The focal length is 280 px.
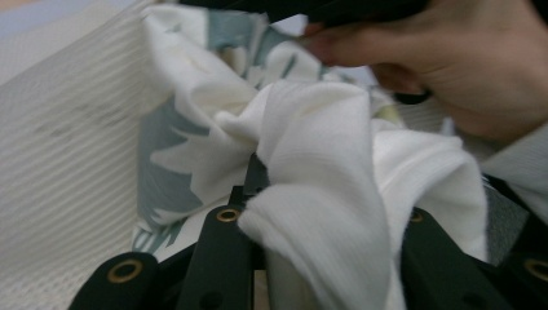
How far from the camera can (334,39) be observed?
0.149 m

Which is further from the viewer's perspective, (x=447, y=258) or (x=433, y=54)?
(x=433, y=54)

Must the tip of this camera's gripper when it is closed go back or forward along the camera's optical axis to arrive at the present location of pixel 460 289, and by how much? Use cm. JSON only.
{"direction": "back", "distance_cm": 5.9}

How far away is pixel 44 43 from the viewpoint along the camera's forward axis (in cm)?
26.8

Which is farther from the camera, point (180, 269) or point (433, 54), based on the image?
point (433, 54)

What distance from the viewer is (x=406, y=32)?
13.8 centimetres

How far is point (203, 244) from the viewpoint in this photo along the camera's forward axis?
66 millimetres

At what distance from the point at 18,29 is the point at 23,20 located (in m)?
0.020

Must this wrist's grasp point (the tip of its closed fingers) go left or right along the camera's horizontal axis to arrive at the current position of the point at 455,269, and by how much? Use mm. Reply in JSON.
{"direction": "right", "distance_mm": 29}

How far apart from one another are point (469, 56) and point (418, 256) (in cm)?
12.9

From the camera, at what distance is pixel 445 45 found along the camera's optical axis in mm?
142

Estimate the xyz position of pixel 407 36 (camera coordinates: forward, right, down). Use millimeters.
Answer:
(138, 66, -59)

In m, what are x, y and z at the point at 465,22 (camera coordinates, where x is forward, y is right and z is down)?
(0.140, 0.096, -0.067)

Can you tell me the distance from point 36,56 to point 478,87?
0.349 metres

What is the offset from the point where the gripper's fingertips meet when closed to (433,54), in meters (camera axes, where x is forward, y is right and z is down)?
(0.029, 0.072, -0.059)

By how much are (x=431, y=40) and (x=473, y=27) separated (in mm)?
23

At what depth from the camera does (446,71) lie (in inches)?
5.91

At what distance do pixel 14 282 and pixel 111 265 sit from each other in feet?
0.425

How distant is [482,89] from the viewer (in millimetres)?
153

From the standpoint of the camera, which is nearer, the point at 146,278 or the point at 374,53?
the point at 146,278

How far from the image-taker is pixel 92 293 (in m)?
0.055

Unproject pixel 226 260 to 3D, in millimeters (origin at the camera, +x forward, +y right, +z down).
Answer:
(62, -10, 23)

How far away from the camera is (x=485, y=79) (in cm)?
14.8

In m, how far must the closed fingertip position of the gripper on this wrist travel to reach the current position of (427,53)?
0.095

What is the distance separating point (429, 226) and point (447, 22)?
11.9 cm
